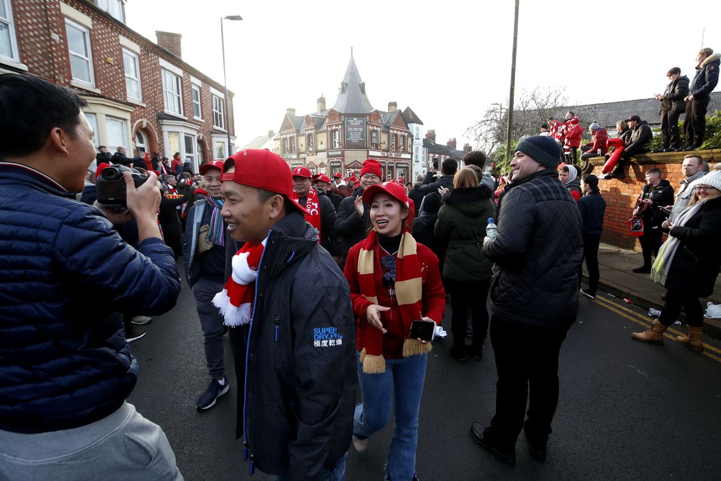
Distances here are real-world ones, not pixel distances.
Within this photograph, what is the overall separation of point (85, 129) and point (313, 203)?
3.51 meters

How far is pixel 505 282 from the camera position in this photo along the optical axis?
2.61 metres

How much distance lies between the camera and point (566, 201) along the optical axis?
2.45 m

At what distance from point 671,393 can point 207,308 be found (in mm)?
4527

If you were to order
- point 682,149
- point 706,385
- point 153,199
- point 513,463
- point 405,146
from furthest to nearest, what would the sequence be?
point 405,146 → point 682,149 → point 706,385 → point 513,463 → point 153,199

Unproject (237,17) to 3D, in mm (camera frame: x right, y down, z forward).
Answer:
(-5800, -10457, 17031)

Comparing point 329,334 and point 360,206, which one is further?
point 360,206

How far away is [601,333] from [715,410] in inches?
64.9

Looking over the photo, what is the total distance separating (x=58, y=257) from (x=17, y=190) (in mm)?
270

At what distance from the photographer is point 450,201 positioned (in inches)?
164

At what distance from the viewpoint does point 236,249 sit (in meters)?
2.60

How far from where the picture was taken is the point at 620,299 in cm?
633

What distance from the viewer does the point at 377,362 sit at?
222 centimetres

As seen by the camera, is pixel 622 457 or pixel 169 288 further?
pixel 622 457

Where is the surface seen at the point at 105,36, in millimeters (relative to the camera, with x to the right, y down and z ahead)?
(-9288, -7407, 13203)

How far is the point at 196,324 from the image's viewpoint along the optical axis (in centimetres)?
521

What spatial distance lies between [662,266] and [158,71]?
63.9ft

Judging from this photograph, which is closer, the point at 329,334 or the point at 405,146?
the point at 329,334

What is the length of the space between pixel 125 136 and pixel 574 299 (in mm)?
16009

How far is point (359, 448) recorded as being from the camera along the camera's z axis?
8.75 ft

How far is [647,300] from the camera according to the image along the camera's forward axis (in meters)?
5.80

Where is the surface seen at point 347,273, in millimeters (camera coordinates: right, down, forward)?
(-89, 230, 2496)

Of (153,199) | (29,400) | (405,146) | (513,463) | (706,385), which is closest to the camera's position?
(29,400)
